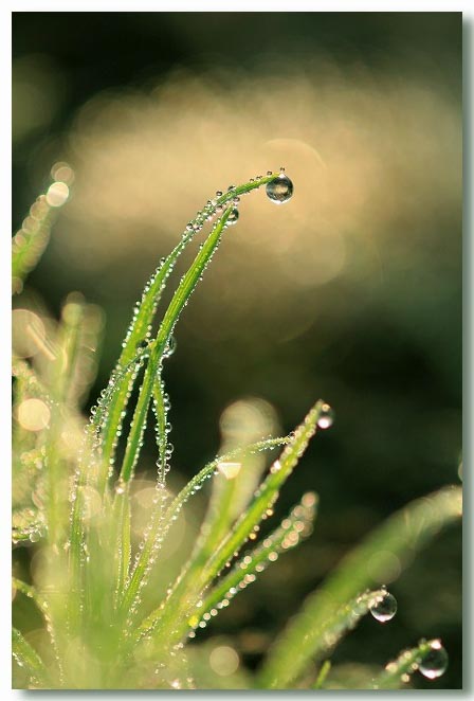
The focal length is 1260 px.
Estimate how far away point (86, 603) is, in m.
0.10
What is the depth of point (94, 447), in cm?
10.6
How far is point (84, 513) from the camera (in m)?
0.10
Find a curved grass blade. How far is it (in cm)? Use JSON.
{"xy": [149, 312], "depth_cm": 10.6}
